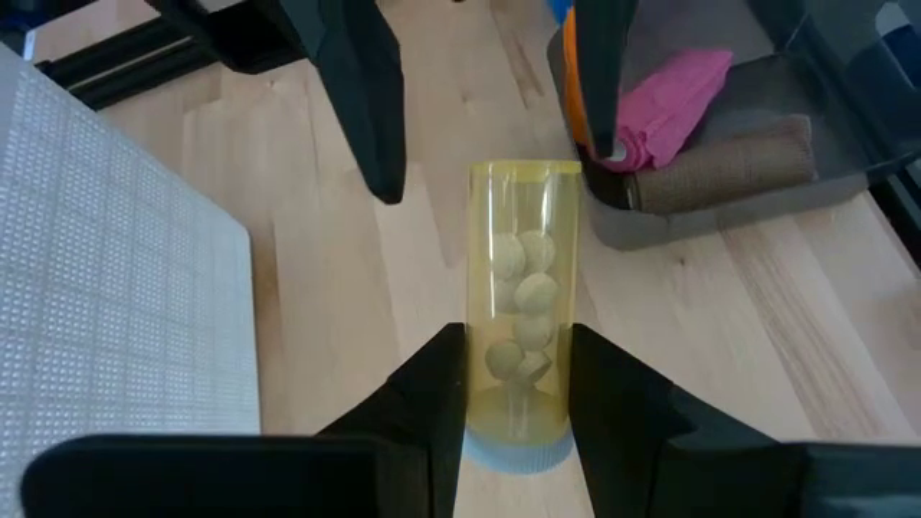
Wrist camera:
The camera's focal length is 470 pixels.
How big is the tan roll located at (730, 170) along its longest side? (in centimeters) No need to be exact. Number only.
11
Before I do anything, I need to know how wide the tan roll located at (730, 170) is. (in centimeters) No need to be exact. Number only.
4
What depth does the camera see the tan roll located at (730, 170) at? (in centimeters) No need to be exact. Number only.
29
